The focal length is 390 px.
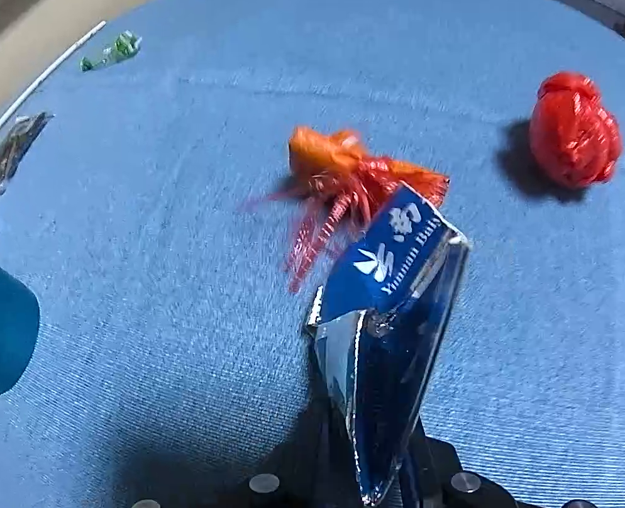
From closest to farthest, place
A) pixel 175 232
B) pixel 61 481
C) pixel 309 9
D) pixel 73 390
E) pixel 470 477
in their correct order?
pixel 470 477 < pixel 61 481 < pixel 73 390 < pixel 175 232 < pixel 309 9

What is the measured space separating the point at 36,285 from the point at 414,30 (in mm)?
330

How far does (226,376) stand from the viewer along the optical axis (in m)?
0.14

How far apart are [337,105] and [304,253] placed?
0.11 metres

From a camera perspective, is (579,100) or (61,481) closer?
(61,481)

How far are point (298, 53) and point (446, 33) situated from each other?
0.13m

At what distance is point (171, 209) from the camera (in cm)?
18.9

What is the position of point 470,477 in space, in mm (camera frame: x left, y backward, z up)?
(-35, -71, -50)

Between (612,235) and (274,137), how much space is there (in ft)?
0.62

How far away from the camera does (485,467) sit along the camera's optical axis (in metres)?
0.11

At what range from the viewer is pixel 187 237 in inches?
6.95

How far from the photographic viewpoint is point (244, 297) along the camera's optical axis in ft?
0.51

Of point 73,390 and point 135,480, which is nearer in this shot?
point 135,480

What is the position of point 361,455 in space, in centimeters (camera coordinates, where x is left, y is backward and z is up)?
(-1.2, -9.0, -5.2)

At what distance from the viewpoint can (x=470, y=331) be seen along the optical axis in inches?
5.39

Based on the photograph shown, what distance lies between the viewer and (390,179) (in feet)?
0.51

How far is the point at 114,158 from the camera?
22.3 centimetres

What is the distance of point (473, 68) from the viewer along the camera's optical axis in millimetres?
244

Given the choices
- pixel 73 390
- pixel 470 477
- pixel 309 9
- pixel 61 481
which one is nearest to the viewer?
pixel 470 477

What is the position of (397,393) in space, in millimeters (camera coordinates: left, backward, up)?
(-19, -84, -32)

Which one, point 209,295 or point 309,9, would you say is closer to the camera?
point 209,295

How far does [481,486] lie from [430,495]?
0.01 m

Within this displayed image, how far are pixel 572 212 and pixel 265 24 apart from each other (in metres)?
0.30
